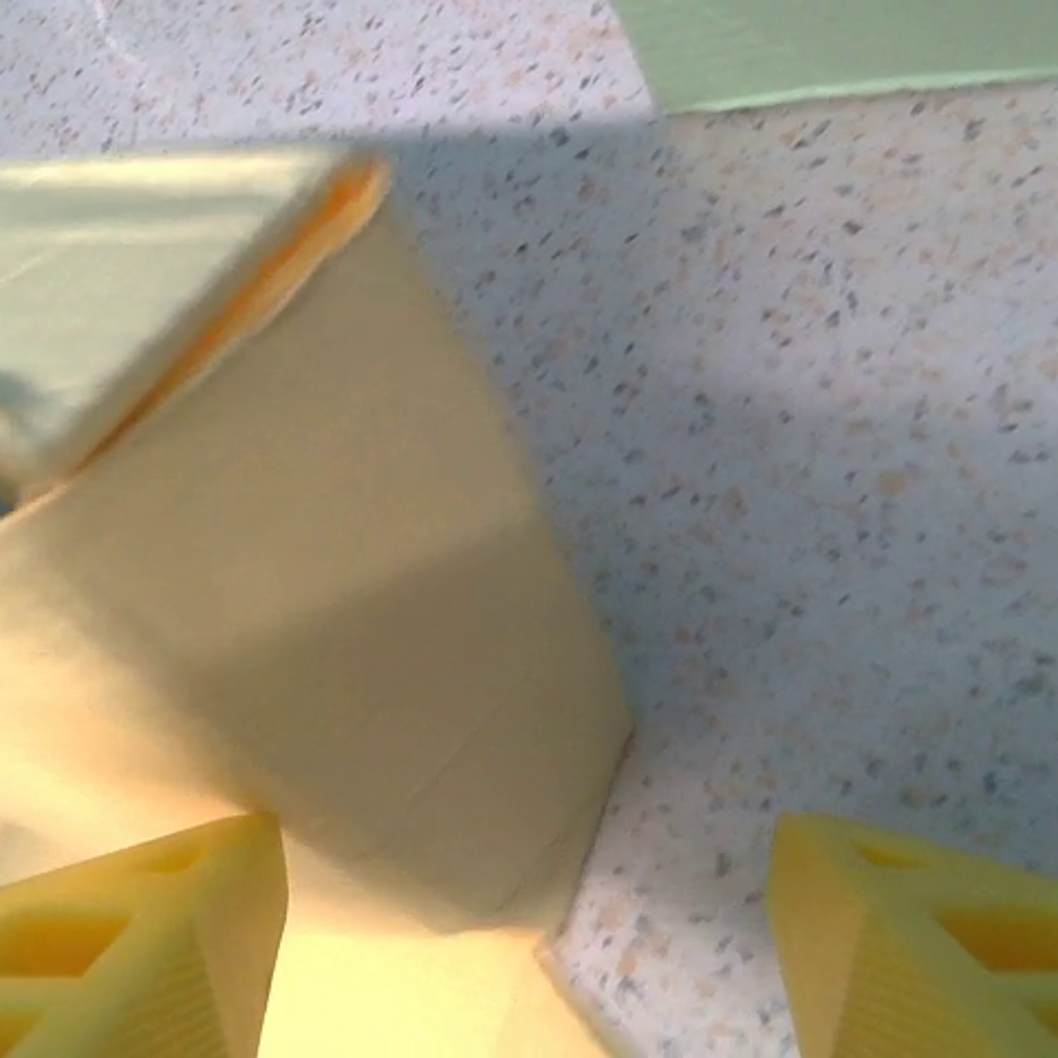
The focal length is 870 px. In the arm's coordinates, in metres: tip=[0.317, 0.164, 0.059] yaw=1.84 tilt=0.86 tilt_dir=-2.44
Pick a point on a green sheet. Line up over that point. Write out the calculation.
Green sheet: at (710, 54)
Where the gripper would land: (660, 840)
Gap right in the image ≈ 0.023 m
Gap up in the image ≈ 0.128 m
Image right, in the arm's axes = (cos(yaw), sin(yaw)) = (cos(1.84), sin(1.84)) = (-0.266, 0.964)
Image up, in the arm's axes = (-sin(yaw), cos(yaw)) = (-0.964, -0.266)
Move = gap right × image right + gap up × image up = 0.023 × (-0.266, 0.964) + 0.128 × (-0.964, -0.266) = (-0.130, -0.012) m
Goal = tip + move = (0.317, 0.164) + (-0.130, -0.012) = (0.187, 0.152) m
Length of the move = √((-0.130)² + (-0.012)²) = 0.131 m
Lined up before moving (within 0.02 m)? 0.131 ≥ 0.02, so no
